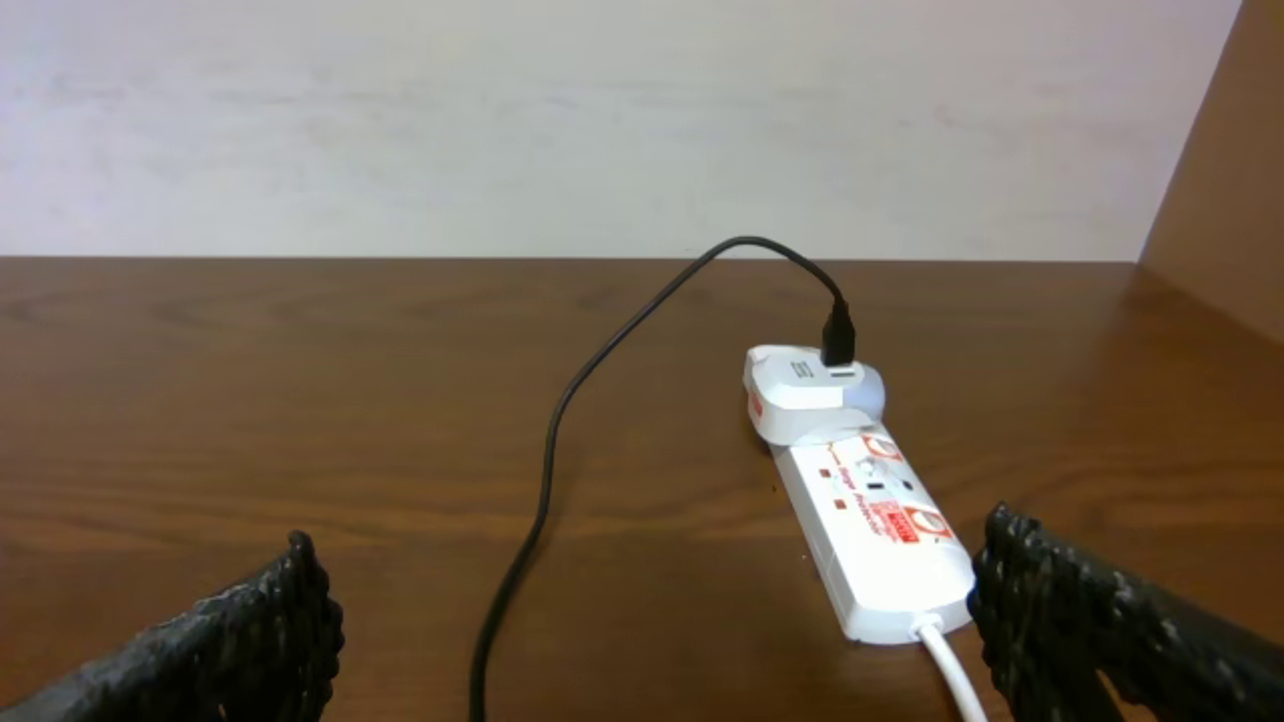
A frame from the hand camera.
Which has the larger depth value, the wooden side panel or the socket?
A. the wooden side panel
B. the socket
A
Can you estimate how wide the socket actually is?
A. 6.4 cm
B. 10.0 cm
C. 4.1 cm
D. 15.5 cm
A
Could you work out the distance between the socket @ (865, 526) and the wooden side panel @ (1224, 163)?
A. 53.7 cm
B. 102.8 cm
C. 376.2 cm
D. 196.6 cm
A
